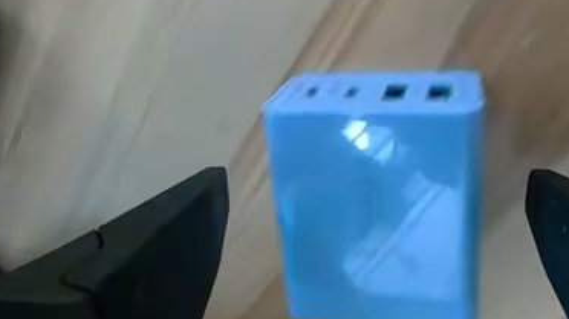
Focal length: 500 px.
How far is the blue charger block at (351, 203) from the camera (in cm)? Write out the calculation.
Real size ≈ 4.4 cm
Edge pixels: (274, 203), (482, 203)
Apparent size = 482 − 274 = 208 px
Depth = focal length × real size / apparent size = 500 × 4.4 / 208 = 10.6 cm
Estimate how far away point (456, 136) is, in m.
0.096
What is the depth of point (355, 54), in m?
0.123
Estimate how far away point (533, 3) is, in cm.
11.1
